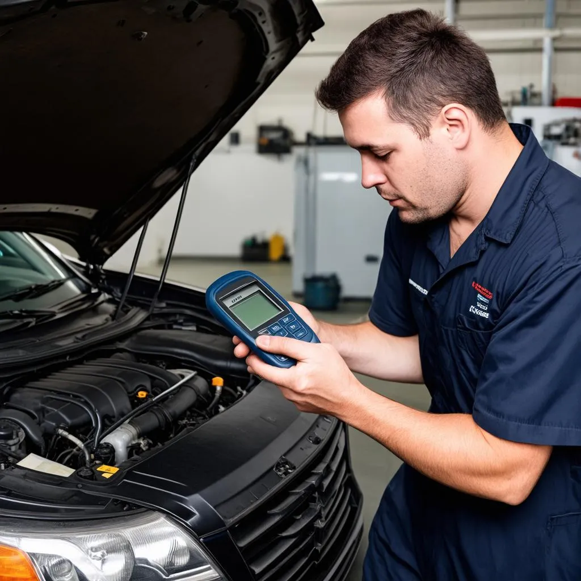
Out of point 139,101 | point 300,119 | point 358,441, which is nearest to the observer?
point 139,101

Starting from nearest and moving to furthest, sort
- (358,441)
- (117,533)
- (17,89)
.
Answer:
(117,533)
(17,89)
(358,441)

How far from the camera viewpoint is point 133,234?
7.50 feet

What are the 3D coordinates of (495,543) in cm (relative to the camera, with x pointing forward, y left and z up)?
(120, -37, -46)

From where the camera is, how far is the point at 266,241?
36.6 ft

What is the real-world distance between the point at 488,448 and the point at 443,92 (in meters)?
0.57

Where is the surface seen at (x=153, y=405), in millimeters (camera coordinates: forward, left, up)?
(1720, 354, -299)

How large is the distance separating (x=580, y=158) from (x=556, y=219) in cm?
612

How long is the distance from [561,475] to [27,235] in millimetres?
1939

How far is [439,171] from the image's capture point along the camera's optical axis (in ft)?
3.69

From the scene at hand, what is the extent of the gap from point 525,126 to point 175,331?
4.35 feet

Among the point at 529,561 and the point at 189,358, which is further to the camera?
the point at 189,358

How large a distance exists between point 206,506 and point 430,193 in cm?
72

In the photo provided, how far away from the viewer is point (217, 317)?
1.24 meters

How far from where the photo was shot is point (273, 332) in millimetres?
1215

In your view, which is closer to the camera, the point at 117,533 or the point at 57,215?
the point at 117,533

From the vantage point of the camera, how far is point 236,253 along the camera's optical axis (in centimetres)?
1145

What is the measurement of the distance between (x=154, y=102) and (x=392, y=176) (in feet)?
2.73

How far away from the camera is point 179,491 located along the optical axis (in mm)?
1288

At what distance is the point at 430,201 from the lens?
1.16m

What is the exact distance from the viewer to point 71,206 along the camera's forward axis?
202cm

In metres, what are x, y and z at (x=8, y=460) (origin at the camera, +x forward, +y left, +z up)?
(1.36, 0.58, -0.35)

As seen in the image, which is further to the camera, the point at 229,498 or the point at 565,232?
the point at 229,498
